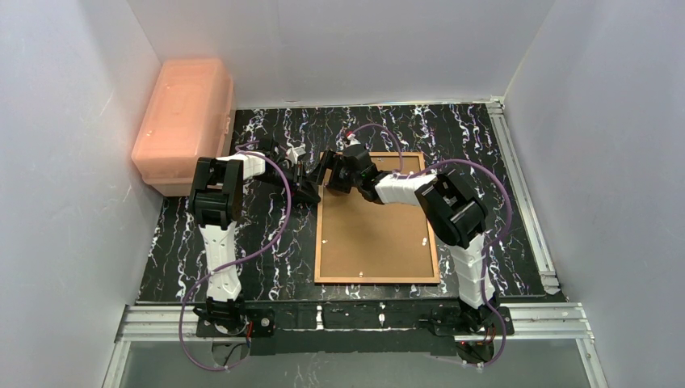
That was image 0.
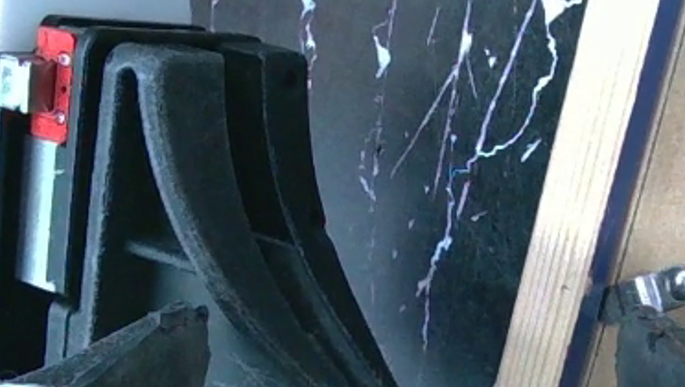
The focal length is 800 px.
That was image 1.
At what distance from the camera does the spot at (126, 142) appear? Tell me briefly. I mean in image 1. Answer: Somewhere near 147 millimeters.
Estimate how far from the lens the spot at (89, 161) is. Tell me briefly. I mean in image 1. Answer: It's 149 millimeters away.
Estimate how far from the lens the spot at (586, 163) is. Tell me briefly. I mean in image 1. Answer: Depth: 147 millimeters.
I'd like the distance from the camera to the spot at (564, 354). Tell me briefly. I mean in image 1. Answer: I'd say 157 millimeters.
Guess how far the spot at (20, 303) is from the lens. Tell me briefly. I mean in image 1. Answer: 161 millimeters.
